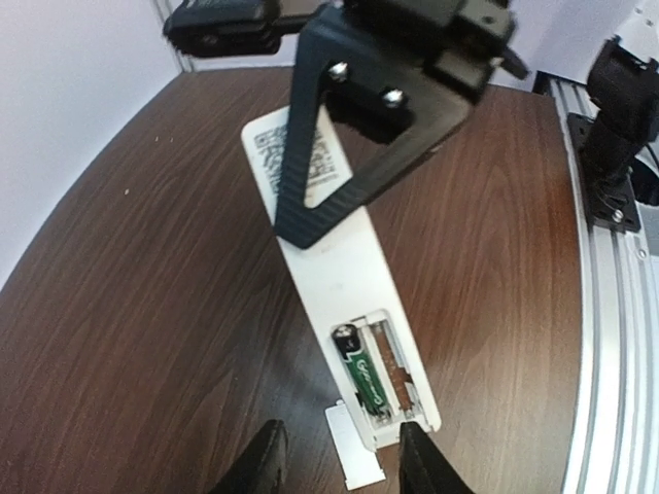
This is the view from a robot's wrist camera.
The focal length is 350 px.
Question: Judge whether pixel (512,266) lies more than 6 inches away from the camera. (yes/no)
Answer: yes

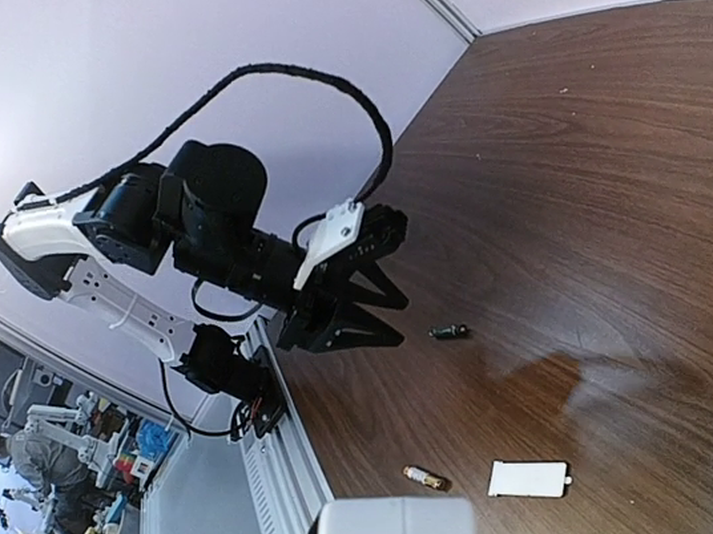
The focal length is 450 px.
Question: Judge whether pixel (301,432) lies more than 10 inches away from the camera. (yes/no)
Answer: yes

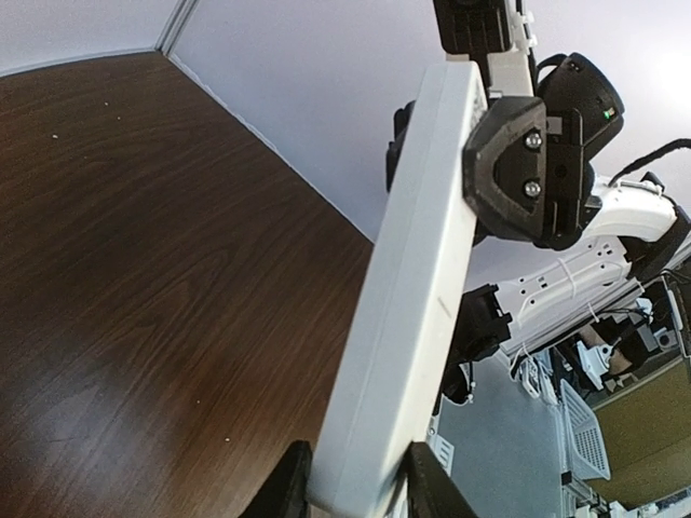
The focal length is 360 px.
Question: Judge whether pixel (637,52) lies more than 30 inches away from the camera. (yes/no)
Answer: no

